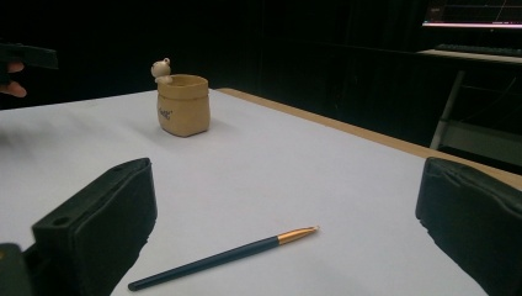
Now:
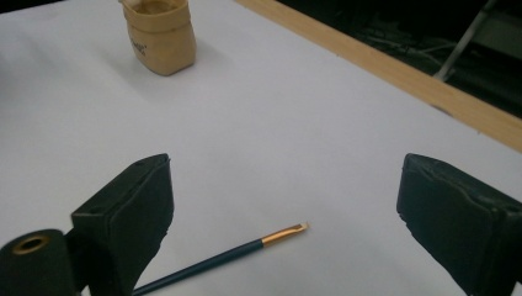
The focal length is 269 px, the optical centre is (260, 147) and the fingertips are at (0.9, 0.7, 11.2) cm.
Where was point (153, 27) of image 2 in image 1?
[180, 95]
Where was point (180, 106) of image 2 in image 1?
[196, 155]
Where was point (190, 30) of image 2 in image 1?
[207, 102]
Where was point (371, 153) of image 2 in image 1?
[370, 182]
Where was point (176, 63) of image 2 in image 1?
[195, 126]
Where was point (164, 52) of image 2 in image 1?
[186, 116]
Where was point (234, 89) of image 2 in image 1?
[243, 145]
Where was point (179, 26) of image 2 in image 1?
[200, 97]
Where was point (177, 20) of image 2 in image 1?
[199, 92]
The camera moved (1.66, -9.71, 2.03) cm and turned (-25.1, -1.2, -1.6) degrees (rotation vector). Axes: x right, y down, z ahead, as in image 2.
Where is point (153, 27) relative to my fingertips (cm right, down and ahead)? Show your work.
Match in image 1: (180, 95)
Lens distortion: small
Corrected for the turn = (180, 95) rotated by (25.1, 1.2, 1.6) degrees = (173, -51)
Shift in y = -51 - 27 = -78 px
Pixels from centre = -51 - 147 = -198 px
Depth = (focal length * move down - pixels from centre * move ahead) / shift = (269 * (-9.71) - (-198) * 2.03) / (-78) = (-2611.99 - (-401.94)) / (-78) = -2210.05 / (-78) = 28.3 cm
Right of the camera ~ -11.4 cm
Down from the camera ~ -12.7 cm
Offset = (right, down, depth) - fingertips = (-11.4, -12.7, 28.3) - (0.9, 0.7, 11.2) = (-12.3, -13.4, 17.1) cm
Between the fingers? no
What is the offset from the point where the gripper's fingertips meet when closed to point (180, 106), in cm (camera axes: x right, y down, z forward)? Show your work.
Match in image 1: (196, 155)
Lens distortion: small
Corrected for the turn = (196, 155) rotated by (25.1, 1.2, 1.6) degrees = (198, 29)
Shift in y = 29 - 106 = -77 px
Pixels from centre = 29 - 147 = -118 px
Depth = (focal length * move down - pixels from centre * move ahead) / shift = (269 * (-9.71) - (-118) * 2.03) / (-77) = (-2611.99 - (-239.54)) / (-77) = -2372.45 / (-77) = 30.8 cm
Right of the camera = (x - centre x) * depth / focal length = (180 - 260) * 30.8 / 269 = -9.2 cm
Down from the camera = (y - centre y) * depth / focal length = (106 - 147) * 30.8 / 269 = -4.7 cm
Offset = (right, down, depth) - fingertips = (-9.2, -4.7, 30.8) - (0.9, 0.7, 11.2) = (-10.1, -5.4, 19.6) cm
Between the fingers? no
